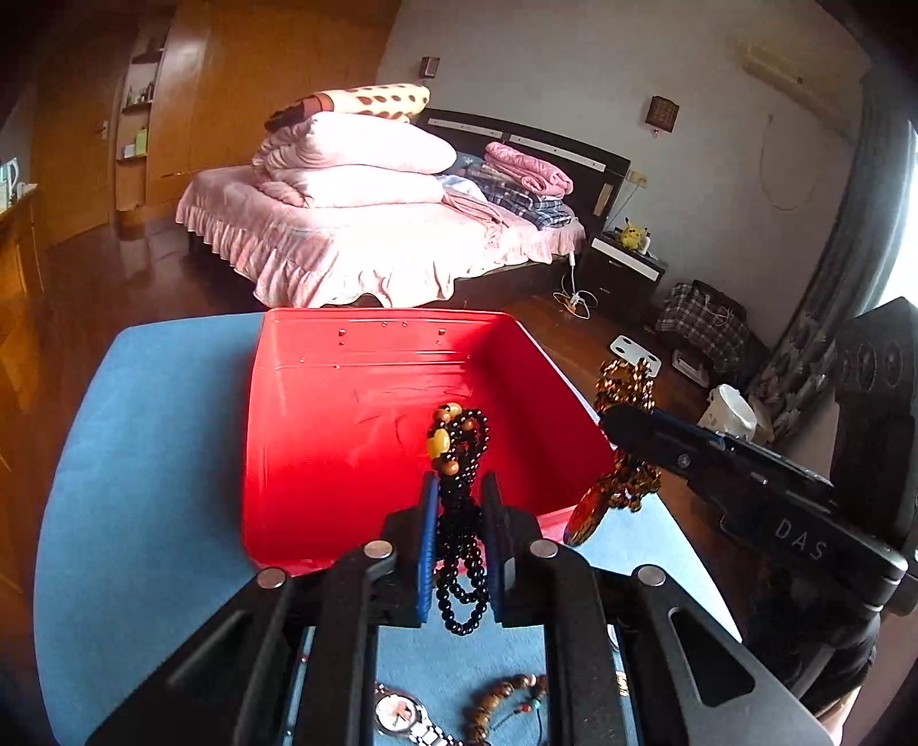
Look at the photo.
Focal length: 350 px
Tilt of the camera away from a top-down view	53 degrees
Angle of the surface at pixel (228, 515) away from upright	90 degrees
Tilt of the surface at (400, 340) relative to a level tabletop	88 degrees
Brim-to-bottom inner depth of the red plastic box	6.2 centimetres
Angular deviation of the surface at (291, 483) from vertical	87 degrees
